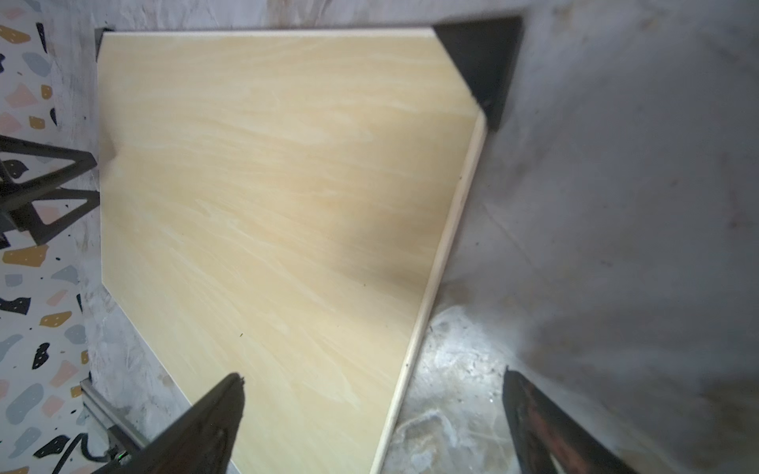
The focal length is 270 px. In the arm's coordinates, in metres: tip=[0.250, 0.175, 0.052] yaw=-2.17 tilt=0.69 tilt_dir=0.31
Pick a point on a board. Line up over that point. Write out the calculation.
Board: at (291, 149)
Spot straight below the gripper: (419, 345)
Offset right in the image ≈ -0.081 m
Offset up in the image ≈ 0.095 m
Image right, in the arm's axes = (cos(yaw), sin(yaw)) = (cos(-2.17), sin(-2.17)) = (-0.564, -0.826)
Image up, in the arm's axes = (-sin(yaw), cos(yaw)) = (0.826, -0.564)
Move = offset right · image right + offset up · image up = -0.081 · (-0.564, -0.826) + 0.095 · (0.826, -0.564) = (0.124, 0.013) m
Goal = tip + move = (0.250, 0.175) + (0.124, 0.013) = (0.374, 0.188) m
Length of the move = √(0.124² + 0.013²) = 0.125 m
Lined up before moving (within 0.02 m)? 0.125 ≥ 0.02, so no
